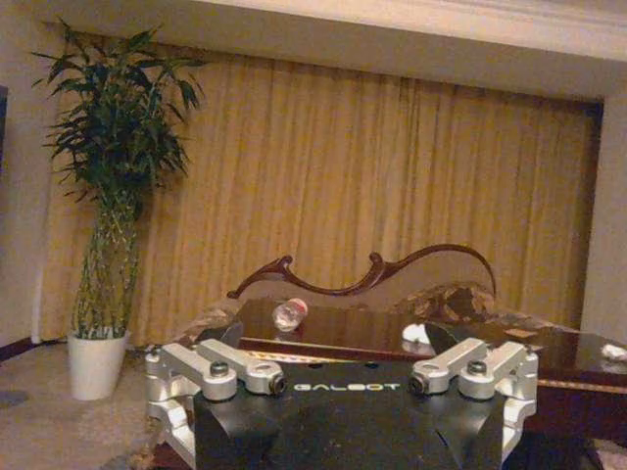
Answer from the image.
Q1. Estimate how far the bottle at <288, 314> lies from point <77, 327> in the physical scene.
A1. 1.82 metres

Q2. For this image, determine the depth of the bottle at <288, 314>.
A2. 0.92 metres

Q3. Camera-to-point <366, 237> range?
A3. 2.96 metres

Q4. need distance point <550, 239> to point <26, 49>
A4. 3.97 metres

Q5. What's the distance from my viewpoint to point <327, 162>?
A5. 2.94 metres

